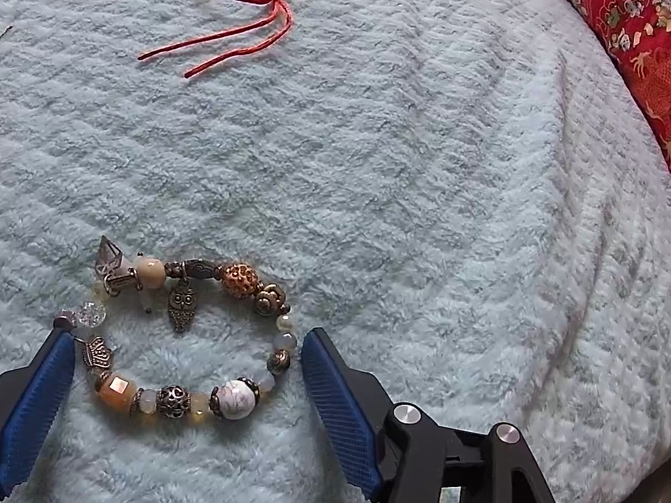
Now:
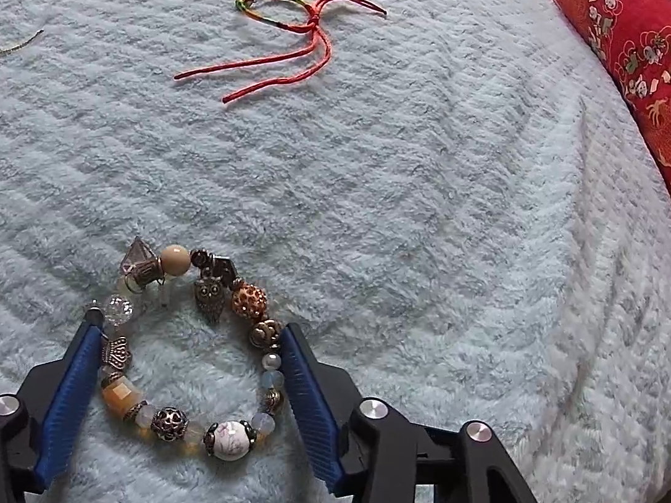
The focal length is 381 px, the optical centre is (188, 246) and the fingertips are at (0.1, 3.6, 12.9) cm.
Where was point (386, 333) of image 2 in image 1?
[364, 288]
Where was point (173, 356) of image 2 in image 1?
[149, 324]
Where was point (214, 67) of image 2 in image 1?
[176, 45]
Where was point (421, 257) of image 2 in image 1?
[394, 210]
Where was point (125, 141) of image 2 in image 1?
[93, 122]
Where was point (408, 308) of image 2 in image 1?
[386, 261]
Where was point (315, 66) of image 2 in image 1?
[276, 35]
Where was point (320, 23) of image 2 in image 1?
out of view
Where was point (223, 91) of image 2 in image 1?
[185, 66]
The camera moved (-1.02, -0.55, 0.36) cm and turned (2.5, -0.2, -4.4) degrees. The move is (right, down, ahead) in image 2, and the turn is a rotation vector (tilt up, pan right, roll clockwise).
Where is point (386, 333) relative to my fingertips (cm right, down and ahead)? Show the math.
In image 1: (364, 288)
Lens distortion: too large to triangulate
Depth ≈ 11.3 cm
Right of the camera ≈ 6.6 cm
Down from the camera ≈ 2.9 cm
Offset = (right, down, depth) - fingertips = (6.6, 2.9, 11.3) - (0.1, 3.6, 12.9) = (6.5, -0.7, -1.6) cm
If I closed now, would that point be between the fingertips? no
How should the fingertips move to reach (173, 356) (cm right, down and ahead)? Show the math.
In image 1: (149, 324)
Lens distortion: small
With the camera's turn undone = (149, 324) rotated by (-2.5, 0.2, 4.4) degrees = (143, 338)
Shift in x = 143 - 173 = -30 px
Pixels from centre = 143 - 188 = -45 px
Depth = (focal length × move right - pixels from centre × move ahead) / shift = (381 × (-1.02) - (-45) × 0.36) / (-30) = (-388.62 - (-16.2)) / (-30) = -372.42 / (-30) = 12.4 cm
Right of the camera = (x - centre x) × depth / focal length = (173 - 188) × 12.4 / 381 = -0.5 cm
Down from the camera = (y - centre y) × depth / focal length = (356 - 246) × 12.4 / 381 = 3.6 cm
Offset = (right, down, depth) - fingertips = (-0.5, 3.6, 12.4) - (0.1, 3.6, 12.9) = (-0.6, 0.0, -0.5) cm
If I closed now, would that point be between the fingertips? yes
